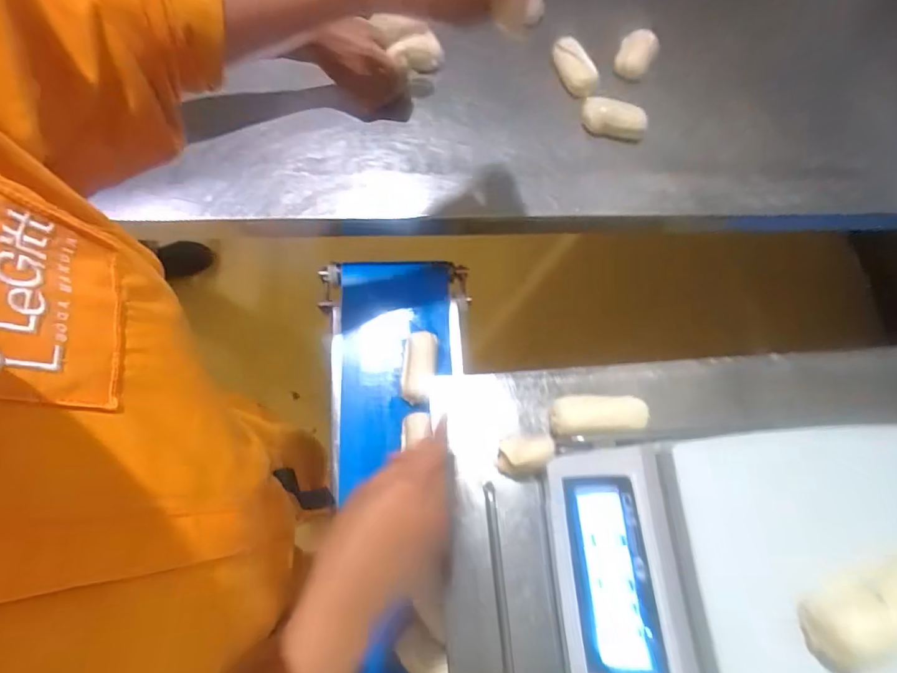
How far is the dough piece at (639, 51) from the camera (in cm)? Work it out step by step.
Edge pixels: (651, 29), (621, 77)
True span ≈ 8.4 cm
Apparent span = √((651 − 621)² + (77 − 29)²) = 57 px
Focal length ≈ 490 px
Depth = focal length × true span ÷ apparent span = 490 × 8.4 ÷ 57 = 72.2 cm
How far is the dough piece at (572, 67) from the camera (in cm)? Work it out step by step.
Edge pixels: (559, 37), (590, 95)
True span ≈ 9.3 cm
Apparent span = √((590 − 559)² + (95 − 37)²) = 66 px
Depth = focal length × true span ÷ apparent span = 490 × 9.3 ÷ 66 = 69.0 cm
